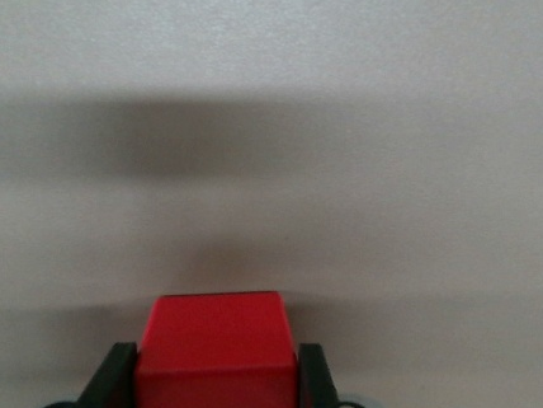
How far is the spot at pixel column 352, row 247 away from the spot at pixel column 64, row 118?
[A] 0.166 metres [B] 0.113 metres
[B] 0.113 metres
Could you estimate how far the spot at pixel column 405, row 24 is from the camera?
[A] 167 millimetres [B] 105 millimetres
[A] 167 millimetres
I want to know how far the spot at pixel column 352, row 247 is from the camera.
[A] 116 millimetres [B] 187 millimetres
[B] 187 millimetres
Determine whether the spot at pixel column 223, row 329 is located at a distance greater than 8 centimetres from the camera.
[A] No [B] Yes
[B] Yes
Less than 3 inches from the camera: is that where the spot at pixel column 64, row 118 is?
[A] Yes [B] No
[B] No
